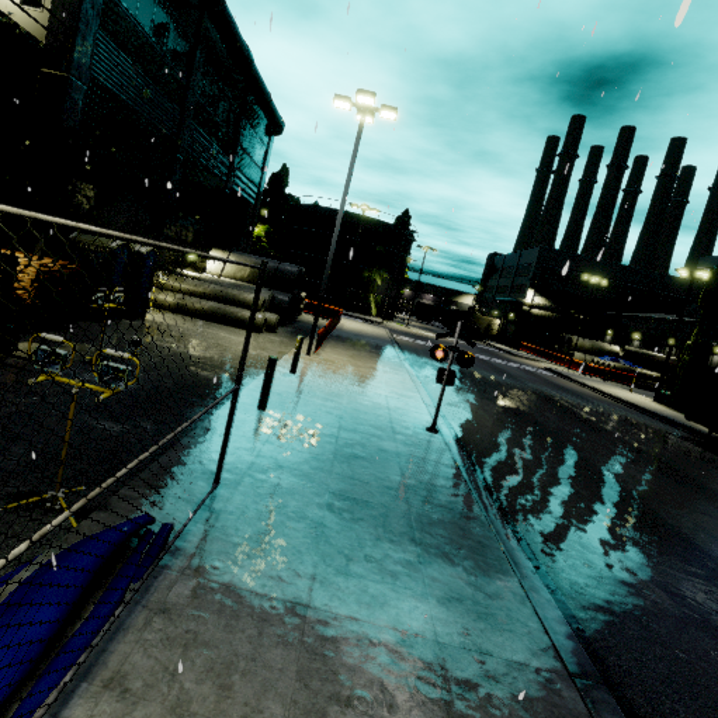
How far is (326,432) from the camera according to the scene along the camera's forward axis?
9.47 meters

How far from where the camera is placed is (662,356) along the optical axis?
46.9 meters

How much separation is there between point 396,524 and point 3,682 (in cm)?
454

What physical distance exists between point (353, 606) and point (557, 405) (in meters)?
20.9

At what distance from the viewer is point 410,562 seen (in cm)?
560

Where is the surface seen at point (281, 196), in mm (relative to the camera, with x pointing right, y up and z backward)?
(-10095, 21148, -56549)

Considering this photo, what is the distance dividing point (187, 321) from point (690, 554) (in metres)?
18.6

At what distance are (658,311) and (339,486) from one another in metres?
72.4

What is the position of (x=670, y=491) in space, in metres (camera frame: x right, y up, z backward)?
(8.30, -3.49, -12.71)

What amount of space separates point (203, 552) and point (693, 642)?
6.10 m

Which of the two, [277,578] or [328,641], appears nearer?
[328,641]

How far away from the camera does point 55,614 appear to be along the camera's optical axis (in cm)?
327

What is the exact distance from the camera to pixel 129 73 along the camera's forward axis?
16.1m

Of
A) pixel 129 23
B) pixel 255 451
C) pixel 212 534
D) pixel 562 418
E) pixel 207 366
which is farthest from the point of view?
pixel 562 418

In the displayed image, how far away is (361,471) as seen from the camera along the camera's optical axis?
7.92 metres

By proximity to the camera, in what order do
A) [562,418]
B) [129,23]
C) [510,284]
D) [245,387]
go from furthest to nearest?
1. [510,284]
2. [562,418]
3. [129,23]
4. [245,387]

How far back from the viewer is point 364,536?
5.91m

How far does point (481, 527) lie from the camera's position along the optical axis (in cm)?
701

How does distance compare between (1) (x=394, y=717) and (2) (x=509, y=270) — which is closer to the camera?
(1) (x=394, y=717)

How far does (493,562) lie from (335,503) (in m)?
2.21

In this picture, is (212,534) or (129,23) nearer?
(212,534)

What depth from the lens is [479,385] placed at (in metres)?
23.2

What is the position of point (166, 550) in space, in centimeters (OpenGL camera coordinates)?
(-195, -191, -457)
